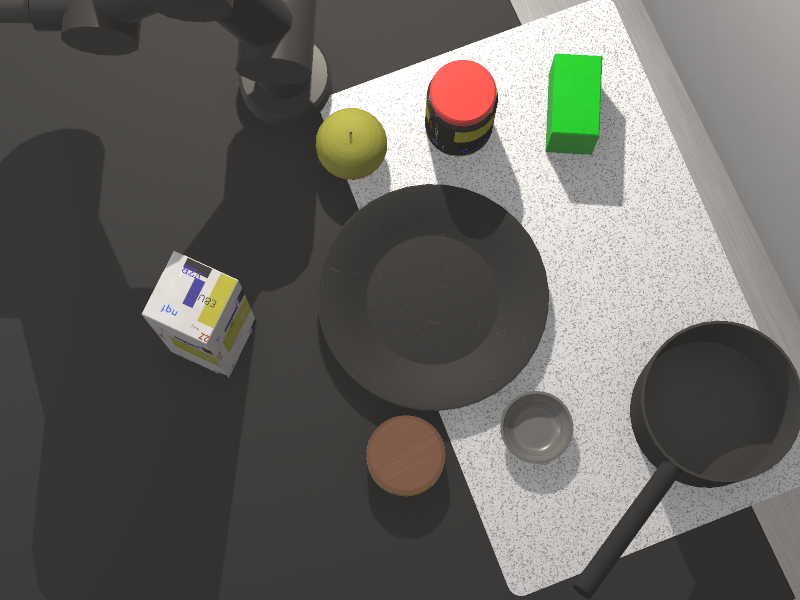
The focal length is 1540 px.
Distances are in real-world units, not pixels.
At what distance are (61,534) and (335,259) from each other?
422mm

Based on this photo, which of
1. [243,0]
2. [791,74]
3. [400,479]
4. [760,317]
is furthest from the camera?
[760,317]

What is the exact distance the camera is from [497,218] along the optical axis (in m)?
1.725

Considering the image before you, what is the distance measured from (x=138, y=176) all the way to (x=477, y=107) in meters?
0.400

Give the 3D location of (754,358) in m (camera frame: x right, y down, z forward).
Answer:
(0.390, 0.064, 1.697)

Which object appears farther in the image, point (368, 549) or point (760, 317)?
point (760, 317)

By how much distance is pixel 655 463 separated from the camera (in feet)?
5.480

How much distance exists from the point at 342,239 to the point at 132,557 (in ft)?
1.363

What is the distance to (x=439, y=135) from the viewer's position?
1.706 m

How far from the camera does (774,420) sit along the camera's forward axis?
169.5 centimetres

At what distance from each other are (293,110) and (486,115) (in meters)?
0.228

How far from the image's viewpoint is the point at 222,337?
5.138 ft

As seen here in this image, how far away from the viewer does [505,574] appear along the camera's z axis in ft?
5.456

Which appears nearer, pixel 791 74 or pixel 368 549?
pixel 368 549

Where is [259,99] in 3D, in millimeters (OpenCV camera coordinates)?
(-158, -226, 1737)

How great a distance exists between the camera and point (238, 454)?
1.689m

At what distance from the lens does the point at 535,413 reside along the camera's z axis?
169.6 cm
